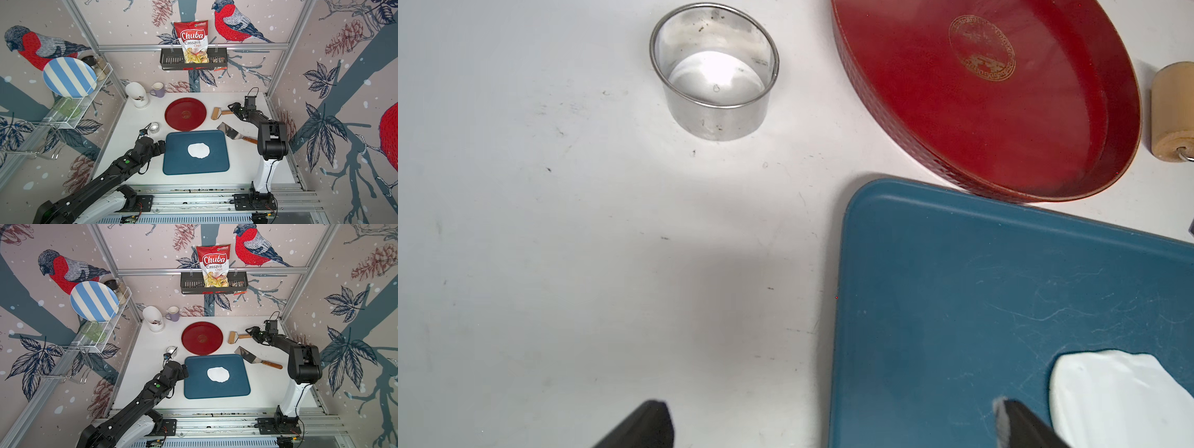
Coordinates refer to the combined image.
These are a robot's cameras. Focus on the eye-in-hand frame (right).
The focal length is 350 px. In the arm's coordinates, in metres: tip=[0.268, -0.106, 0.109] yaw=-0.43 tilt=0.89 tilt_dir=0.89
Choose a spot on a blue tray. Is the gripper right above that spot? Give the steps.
Blue tray: pixel (938, 289)
Spot straight below the gripper: (779, 390)
Gap right in the image ≈ 0.098 m
Gap up in the image ≈ 0.054 m
Image right, in the arm's axes = (cos(yaw), sin(yaw)) = (cos(-0.43), sin(-0.43)) = (0.909, -0.417)
Image up, in the arm's axes = (-sin(yaw), cos(yaw)) = (0.417, 0.909)
Move = gap right * image right + gap up * image up = 0.098 * (0.909, -0.417) + 0.054 * (0.417, 0.909) = (0.112, 0.008) m
Goal = tip + move = (0.268, -0.106) + (0.112, 0.008) = (0.380, -0.098) m
Length of the move = sqrt(0.112^2 + 0.008^2) = 0.112 m
Lined up (within 0.02 m)? 0.112 >= 0.02, so no
